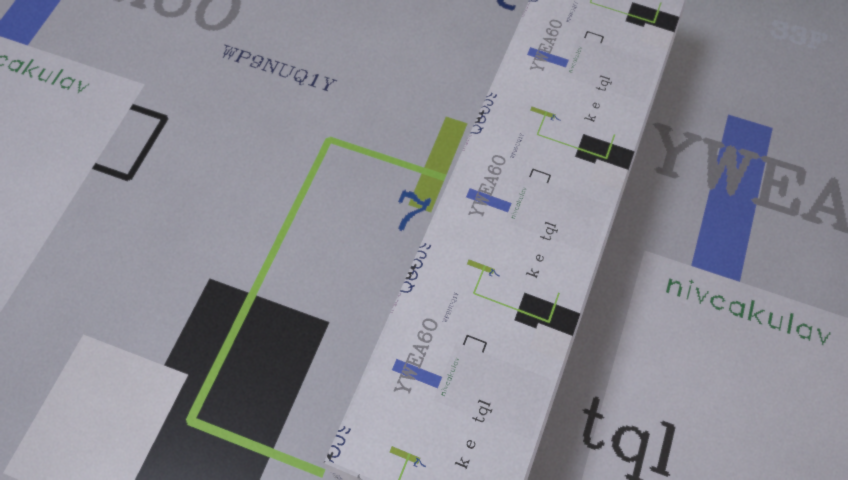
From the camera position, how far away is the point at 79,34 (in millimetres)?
275

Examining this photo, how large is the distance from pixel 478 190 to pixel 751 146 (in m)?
0.113

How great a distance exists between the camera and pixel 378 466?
0.573 feet

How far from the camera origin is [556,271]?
195mm

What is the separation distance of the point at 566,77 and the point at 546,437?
0.340 ft

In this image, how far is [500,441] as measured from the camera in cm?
17.7

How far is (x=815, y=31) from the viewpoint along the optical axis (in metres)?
0.280

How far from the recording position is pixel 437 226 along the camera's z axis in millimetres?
200

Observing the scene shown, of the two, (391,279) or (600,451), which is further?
(391,279)

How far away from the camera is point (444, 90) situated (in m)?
0.267

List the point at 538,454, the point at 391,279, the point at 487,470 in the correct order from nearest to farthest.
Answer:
the point at 487,470, the point at 538,454, the point at 391,279

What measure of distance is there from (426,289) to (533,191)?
4.0 centimetres

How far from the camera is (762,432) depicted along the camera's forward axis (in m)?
0.220

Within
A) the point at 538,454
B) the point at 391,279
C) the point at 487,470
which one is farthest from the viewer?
the point at 391,279

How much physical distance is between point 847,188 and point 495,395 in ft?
0.501

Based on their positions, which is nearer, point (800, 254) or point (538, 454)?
point (538, 454)

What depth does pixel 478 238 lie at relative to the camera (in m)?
0.198

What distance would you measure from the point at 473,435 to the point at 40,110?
0.620ft

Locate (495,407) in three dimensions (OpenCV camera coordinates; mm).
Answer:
(17, 40, 180)

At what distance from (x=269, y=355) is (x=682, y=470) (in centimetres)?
12.4

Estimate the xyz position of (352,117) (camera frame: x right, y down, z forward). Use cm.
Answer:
(-2.5, -4.2, 26.2)

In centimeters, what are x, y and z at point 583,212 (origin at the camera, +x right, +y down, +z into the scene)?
(4.2, -0.7, 20.2)
